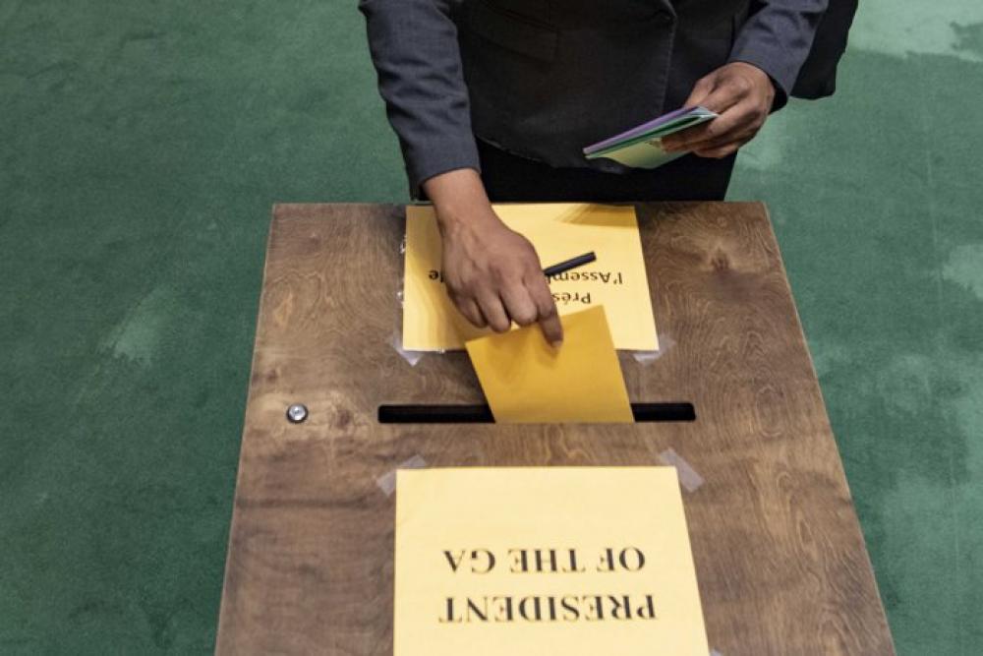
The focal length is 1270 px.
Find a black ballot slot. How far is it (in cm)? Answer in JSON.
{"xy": [488, 417], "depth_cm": 108.8}
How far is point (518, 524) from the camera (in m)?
0.99
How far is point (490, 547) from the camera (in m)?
0.98
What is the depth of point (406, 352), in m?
1.10
